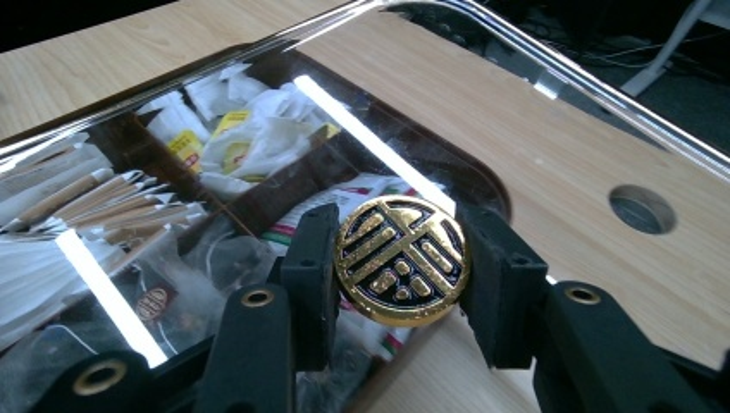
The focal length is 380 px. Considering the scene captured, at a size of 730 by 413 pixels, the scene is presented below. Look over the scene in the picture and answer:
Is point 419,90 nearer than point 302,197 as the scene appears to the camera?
No

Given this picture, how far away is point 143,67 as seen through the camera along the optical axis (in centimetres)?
38.1

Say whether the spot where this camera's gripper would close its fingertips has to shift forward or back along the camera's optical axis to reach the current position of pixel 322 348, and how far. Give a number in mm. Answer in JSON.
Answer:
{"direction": "back", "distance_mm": 37}

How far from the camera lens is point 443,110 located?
0.36 meters

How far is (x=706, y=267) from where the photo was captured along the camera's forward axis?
26.3 centimetres

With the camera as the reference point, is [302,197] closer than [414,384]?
No

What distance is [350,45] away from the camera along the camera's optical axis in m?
0.43

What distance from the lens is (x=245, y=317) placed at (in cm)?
6.3

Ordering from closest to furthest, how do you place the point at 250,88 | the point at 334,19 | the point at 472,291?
the point at 472,291
the point at 250,88
the point at 334,19

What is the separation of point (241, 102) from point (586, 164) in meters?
0.29

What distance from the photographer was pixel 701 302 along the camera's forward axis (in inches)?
9.71

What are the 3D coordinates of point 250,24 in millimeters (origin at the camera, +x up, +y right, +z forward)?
(216, -135, 443)

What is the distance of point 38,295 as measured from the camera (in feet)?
0.58

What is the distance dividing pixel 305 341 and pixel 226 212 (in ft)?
0.50

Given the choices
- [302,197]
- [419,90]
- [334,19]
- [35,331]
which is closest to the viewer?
[35,331]

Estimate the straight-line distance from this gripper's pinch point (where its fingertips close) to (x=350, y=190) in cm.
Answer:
13.4

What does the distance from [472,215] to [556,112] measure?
32.8 centimetres

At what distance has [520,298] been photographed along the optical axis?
7.3 centimetres

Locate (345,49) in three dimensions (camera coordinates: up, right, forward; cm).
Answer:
(17.7, -2.2, 42.1)

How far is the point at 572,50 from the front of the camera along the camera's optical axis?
163.5 centimetres

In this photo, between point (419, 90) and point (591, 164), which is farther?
point (419, 90)

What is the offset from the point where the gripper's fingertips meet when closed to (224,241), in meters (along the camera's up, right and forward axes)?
(-0.012, -0.081, 0.081)

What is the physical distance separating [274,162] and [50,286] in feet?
0.43

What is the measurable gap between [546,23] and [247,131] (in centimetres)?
205.7

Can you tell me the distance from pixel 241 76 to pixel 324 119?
0.290 ft

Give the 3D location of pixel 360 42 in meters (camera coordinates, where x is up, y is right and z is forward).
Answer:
(0.189, -0.004, 0.430)

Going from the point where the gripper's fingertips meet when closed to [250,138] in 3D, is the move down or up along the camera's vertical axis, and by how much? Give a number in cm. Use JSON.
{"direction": "up", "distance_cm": 5.2}
